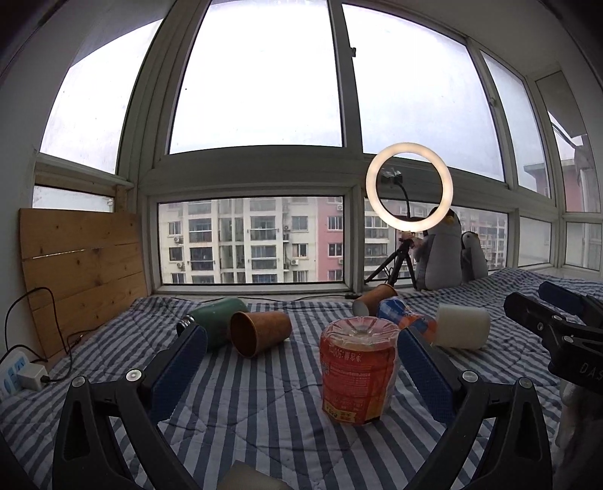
The segment joining the red-orange printed cup @ (358, 371) and the striped quilt @ (264, 415) has a length of 12 cm.
The red-orange printed cup @ (358, 371) is at a depth of 18 cm.
Between the striped quilt @ (264, 415) and the brown paper cup @ (260, 333), the one more in the foreground is the striped quilt.
Point (141, 285) is at a depth of 59 cm.
The estimated distance from the green tumbler @ (219, 320) to the brown paper cup @ (260, 333) is 8 cm.
